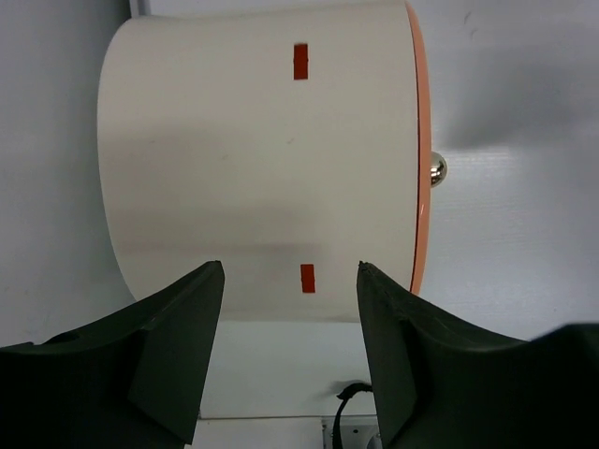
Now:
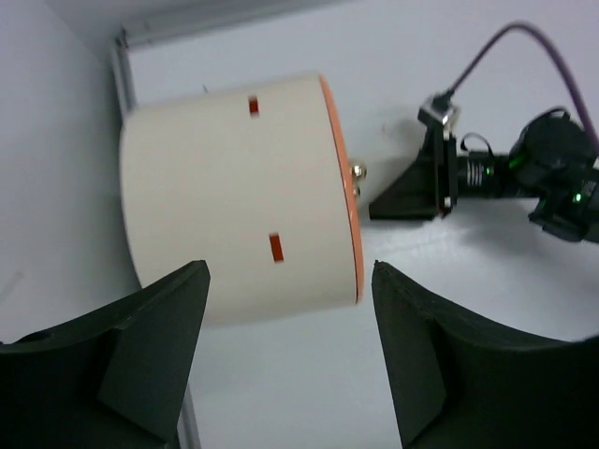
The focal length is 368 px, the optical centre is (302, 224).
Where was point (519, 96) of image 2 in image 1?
out of view
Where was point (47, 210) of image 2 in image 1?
[16, 58]
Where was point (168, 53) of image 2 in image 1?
out of view
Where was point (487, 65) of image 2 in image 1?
out of view
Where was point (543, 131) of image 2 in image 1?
moved
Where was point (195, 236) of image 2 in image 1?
[193, 157]
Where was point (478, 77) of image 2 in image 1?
out of view
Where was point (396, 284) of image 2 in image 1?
on the gripper
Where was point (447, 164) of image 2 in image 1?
moved
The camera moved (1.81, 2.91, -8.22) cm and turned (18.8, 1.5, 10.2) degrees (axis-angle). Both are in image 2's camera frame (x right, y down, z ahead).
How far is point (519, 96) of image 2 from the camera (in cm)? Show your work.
In image 1: out of view, so can't triangulate
Estimated depth ~ 53.9 cm
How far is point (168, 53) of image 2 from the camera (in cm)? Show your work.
In image 1: out of view, so can't triangulate
Estimated depth ~ 55.7 cm
